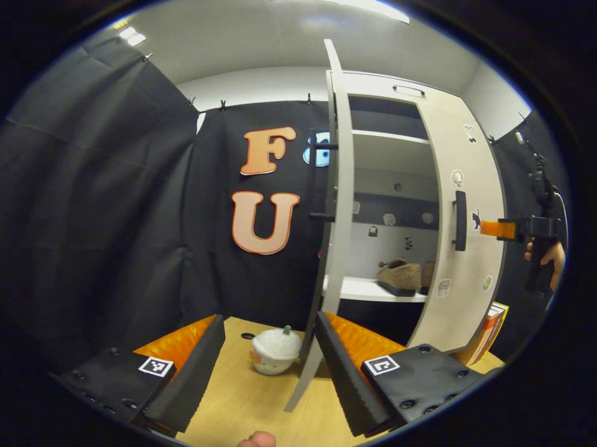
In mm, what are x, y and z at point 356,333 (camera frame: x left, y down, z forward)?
(-41, 81, 109)

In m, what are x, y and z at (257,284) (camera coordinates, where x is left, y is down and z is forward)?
(0.196, 0.338, 0.915)

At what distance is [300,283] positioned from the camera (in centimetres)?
88.1

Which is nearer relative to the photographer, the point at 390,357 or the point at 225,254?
the point at 390,357

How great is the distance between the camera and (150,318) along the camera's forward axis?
0.554 m

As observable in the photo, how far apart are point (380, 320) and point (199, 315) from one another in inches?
33.98

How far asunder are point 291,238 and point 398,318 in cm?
61.3

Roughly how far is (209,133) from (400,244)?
115.0 centimetres

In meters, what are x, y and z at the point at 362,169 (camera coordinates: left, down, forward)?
(-0.256, -0.235, 0.725)

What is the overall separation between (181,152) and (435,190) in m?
1.180

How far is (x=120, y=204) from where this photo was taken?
18.60 inches

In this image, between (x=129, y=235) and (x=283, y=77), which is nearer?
(x=129, y=235)

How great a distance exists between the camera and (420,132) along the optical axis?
624mm

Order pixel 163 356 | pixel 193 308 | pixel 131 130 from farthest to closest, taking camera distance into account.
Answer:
1. pixel 193 308
2. pixel 131 130
3. pixel 163 356

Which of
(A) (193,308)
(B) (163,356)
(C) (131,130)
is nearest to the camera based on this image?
(B) (163,356)

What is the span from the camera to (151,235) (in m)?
0.639

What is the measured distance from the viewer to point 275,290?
901 millimetres

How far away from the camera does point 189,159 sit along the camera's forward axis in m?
0.872

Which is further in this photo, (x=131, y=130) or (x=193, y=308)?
(x=193, y=308)

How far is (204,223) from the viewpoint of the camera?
893mm

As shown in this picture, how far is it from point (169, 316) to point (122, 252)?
0.415 m

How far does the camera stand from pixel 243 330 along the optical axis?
788 mm

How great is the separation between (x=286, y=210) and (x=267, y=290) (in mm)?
447
